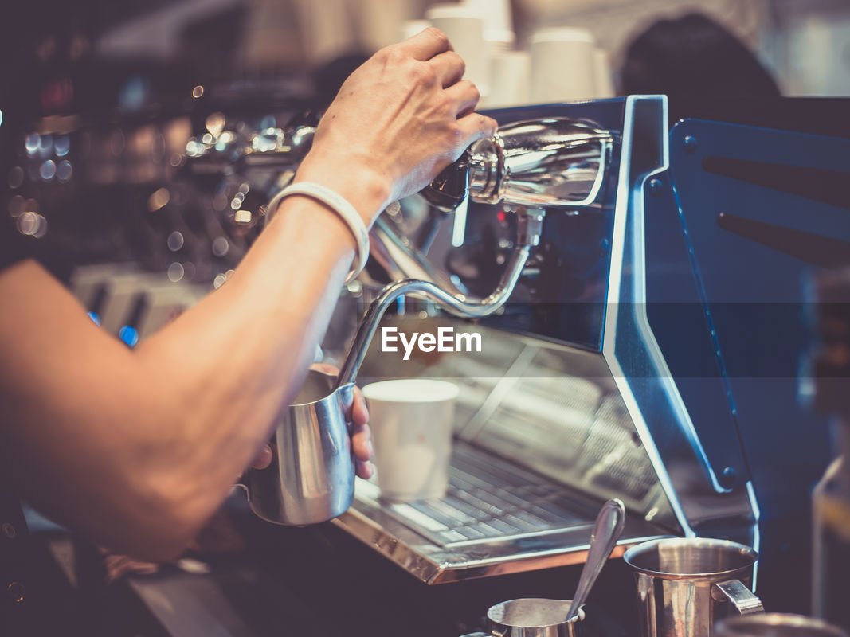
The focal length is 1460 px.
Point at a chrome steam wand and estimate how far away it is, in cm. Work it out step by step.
Position in the image: (443, 296)
Edge pixels: (337, 380), (541, 236)
Apparent size = sqrt((541 - 337)**2 + (380 - 236)**2) = 250 px
Real size ~ 18.7 cm
Distance = focal length * real size / apparent size = 1460 * 18.7 / 250 = 109.2 cm
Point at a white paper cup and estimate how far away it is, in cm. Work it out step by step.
Position in the image: (412, 436)
Edge pixels: (410, 380), (413, 500)
Apparent size = sqrt((413 - 410)**2 + (500 - 380)**2) = 120 px
Real size ~ 10.2 cm
Distance = focal length * real size / apparent size = 1460 * 10.2 / 120 = 124.1 cm
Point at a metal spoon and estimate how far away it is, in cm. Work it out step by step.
Position in the image: (599, 549)
Edge pixels: (569, 619), (619, 500)
Apparent size = sqrt((619 - 569)**2 + (619 - 500)**2) = 129 px
Real size ~ 8.8 cm
Distance = focal length * real size / apparent size = 1460 * 8.8 / 129 = 99.6 cm
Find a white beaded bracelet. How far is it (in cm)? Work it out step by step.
Position in the image: (337, 208)
Edge pixels: (291, 184), (367, 248)
Apparent size = sqrt((367 - 291)**2 + (248 - 184)**2) = 99 px
Real size ~ 6.1 cm
Distance = focal length * real size / apparent size = 1460 * 6.1 / 99 = 90.0 cm
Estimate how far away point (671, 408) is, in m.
1.09
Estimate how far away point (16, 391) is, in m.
0.81
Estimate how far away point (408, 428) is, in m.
1.24
